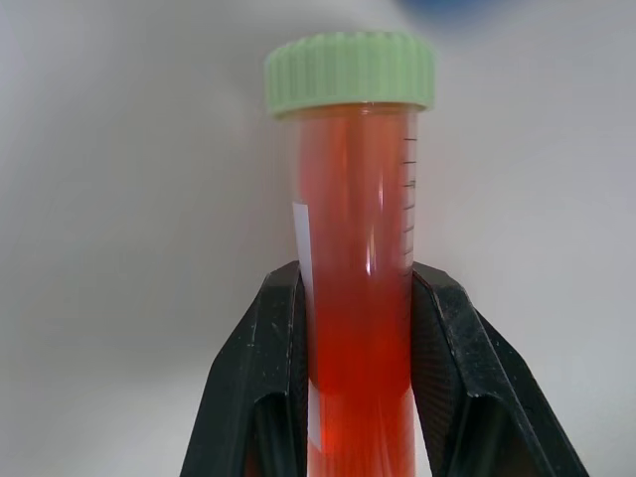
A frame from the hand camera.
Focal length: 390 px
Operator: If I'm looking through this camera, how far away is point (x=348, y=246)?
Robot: 0.075 m
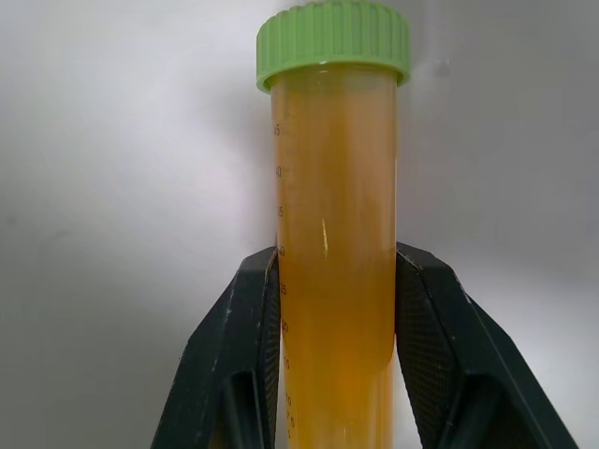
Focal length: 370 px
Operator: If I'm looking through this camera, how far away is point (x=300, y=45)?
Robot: 0.069 m
